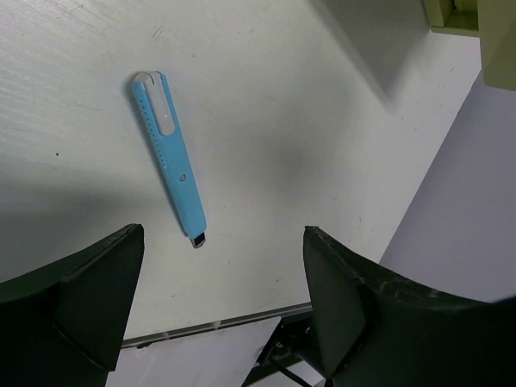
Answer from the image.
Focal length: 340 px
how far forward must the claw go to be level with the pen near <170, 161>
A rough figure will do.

0.06m

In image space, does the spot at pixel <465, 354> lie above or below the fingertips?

Below

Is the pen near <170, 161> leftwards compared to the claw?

Yep

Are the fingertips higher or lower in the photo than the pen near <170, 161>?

Lower

